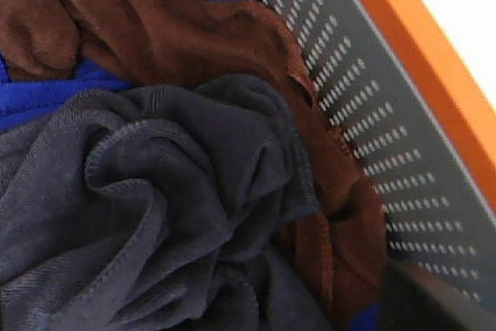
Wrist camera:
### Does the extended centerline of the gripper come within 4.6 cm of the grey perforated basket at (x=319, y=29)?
no

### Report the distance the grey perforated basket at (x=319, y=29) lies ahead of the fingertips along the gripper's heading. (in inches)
For the fingertips to be even with the grey perforated basket at (x=319, y=29), the arm must advance 6.8 in.

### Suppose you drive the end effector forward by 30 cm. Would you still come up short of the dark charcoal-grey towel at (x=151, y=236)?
no

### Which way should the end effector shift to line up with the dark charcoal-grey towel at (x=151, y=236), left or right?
The dark charcoal-grey towel at (x=151, y=236) is positioned to the gripper's left.

